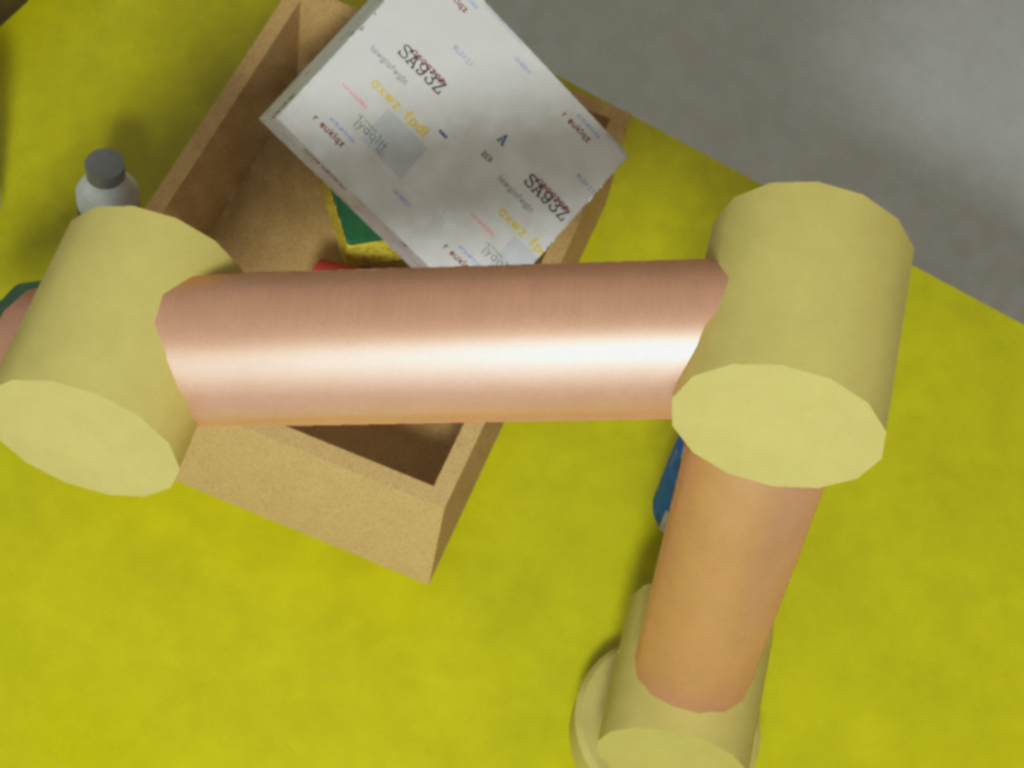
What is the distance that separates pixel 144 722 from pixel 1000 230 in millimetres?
1641

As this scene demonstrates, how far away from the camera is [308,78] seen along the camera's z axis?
1.306 meters

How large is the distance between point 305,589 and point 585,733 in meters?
0.234

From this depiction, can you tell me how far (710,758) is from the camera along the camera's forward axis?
3.870 ft

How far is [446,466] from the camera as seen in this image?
1270 millimetres

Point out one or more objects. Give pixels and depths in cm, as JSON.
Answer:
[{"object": "box", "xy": [445, 134], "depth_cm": 133.1}]

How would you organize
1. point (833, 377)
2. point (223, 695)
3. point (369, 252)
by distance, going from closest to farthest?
point (833, 377) → point (223, 695) → point (369, 252)

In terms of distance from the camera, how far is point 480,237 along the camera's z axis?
4.428 ft

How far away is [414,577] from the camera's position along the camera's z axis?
1351 millimetres

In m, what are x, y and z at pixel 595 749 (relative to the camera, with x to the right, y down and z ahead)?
(0.058, 0.255, 1.263)

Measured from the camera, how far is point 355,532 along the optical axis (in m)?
1.329

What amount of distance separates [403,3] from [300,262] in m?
0.270

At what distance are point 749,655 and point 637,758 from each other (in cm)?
14.2

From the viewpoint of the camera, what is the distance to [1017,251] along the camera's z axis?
8.264 feet

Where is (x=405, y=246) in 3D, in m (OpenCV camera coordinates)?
(-0.079, -0.102, 1.340)

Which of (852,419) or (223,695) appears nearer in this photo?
(852,419)

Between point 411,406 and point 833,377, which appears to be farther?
point 411,406

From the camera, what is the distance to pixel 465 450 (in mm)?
1279
